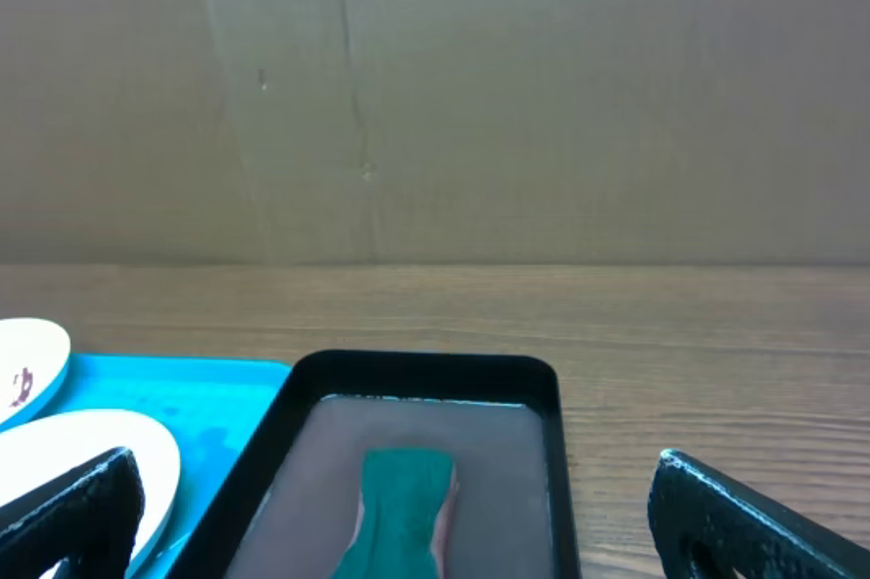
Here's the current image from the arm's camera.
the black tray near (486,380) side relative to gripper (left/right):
right
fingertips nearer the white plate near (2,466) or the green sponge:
the green sponge
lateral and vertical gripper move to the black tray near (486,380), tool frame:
6.6cm right, 15.3cm down
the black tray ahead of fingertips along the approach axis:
24.9cm
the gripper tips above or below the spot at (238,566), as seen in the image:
above
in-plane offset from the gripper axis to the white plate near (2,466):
26.9cm left, 19.4cm down
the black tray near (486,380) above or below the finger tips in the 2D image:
above
